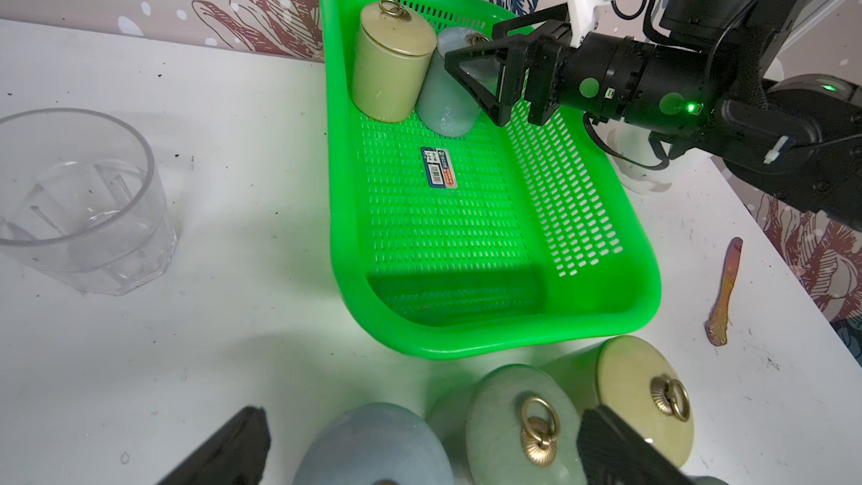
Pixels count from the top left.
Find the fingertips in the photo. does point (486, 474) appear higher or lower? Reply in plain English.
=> Point (486, 474) is lower in the photo.
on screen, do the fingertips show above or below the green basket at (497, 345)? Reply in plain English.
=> In the image, the fingertips are below the green basket at (497, 345).
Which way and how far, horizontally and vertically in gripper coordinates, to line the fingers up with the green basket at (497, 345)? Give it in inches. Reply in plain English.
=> Shift 1.7 inches right and 2.4 inches down.
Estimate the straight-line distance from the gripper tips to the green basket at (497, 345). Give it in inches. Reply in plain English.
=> The green basket at (497, 345) is 4.5 inches away.
